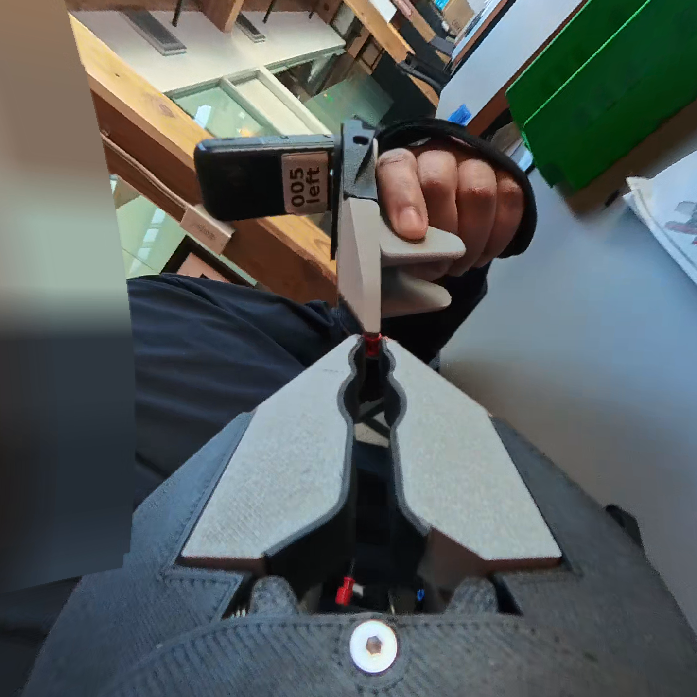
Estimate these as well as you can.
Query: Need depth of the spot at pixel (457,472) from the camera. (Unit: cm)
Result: Around 7.7 cm
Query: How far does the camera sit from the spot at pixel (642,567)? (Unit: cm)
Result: Around 5.8 cm
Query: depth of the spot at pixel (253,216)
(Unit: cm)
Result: Around 26.9 cm
